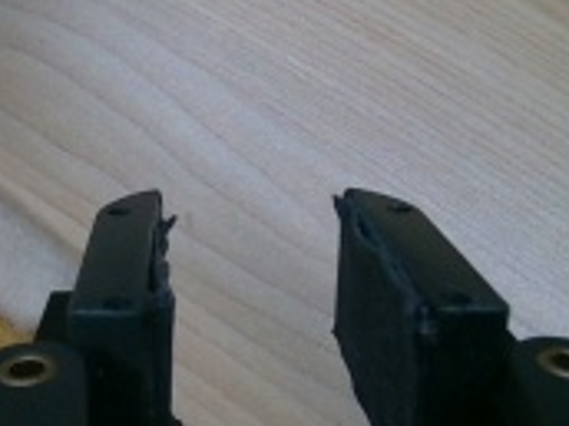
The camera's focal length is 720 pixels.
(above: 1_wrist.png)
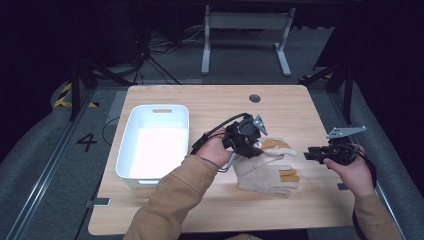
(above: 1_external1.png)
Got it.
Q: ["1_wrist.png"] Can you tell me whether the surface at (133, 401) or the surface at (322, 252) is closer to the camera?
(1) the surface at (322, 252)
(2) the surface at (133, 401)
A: (2)
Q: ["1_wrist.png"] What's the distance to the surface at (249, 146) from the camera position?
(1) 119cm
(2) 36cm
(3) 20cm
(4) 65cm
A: (3)
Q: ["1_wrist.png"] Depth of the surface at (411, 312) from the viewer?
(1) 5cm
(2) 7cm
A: (2)
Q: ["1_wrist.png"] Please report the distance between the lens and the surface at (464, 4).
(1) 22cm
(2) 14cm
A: (1)
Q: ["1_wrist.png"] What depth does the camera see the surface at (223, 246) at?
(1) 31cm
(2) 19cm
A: (2)
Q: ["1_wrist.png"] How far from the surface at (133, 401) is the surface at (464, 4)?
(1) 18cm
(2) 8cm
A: (1)
